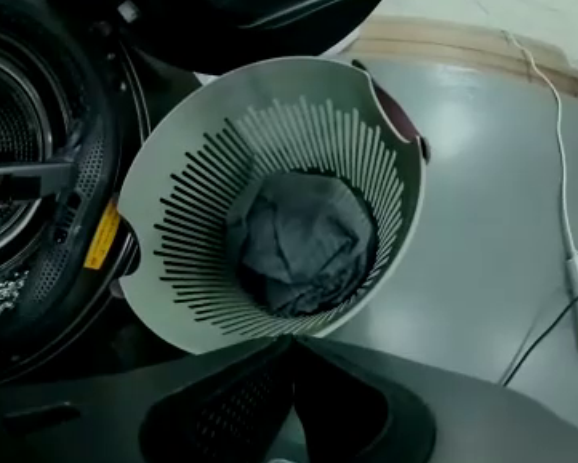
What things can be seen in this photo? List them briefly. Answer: Laundry basket, dark cloth, black machine, cables, floor, gripper
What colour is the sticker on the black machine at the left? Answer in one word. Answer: Yellow
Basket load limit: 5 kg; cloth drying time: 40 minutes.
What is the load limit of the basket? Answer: The basket's load limit is 5 kg.
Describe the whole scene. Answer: A pale basket with slotted sides stands on a smooth grey floor, with a crumpled dark cloth inside it. To its left is a black machine with a round opening, and cables run along the right side. Dark gripper parts show at the bottom edge.
Depth reading at the white slatted basket at (186, 218) (centimeters)? No need to be exact. Answer: 38 centimetres or so.
